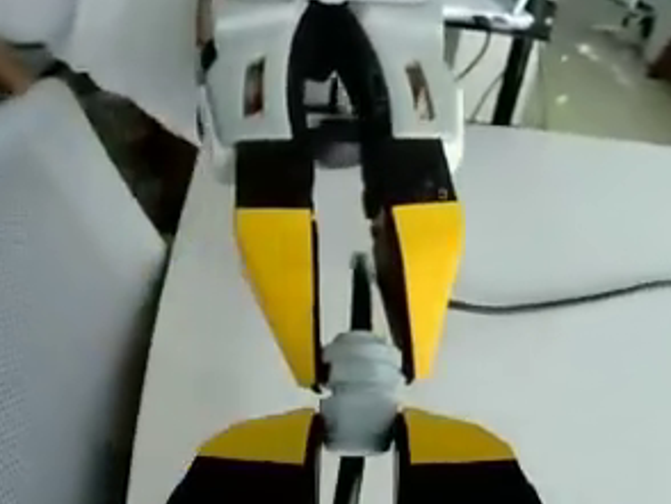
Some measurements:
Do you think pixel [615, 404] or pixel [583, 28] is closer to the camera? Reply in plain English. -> Pixel [615, 404] is closer.
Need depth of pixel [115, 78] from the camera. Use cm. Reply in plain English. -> Estimated at 24.0 centimeters.
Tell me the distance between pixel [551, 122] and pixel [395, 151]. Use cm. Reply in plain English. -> Roughly 242.2 centimeters.
